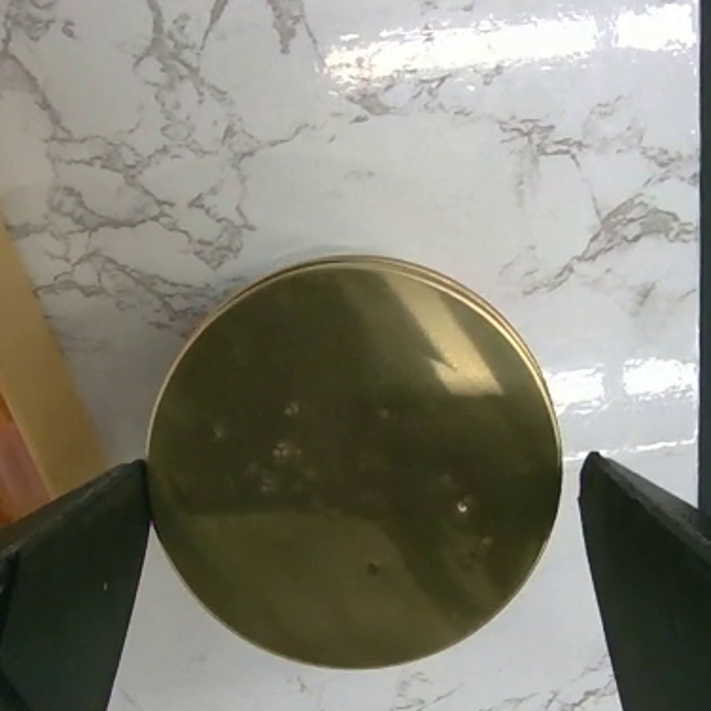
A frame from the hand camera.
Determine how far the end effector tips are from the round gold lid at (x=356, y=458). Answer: About 0.014 m from the round gold lid at (x=356, y=458).
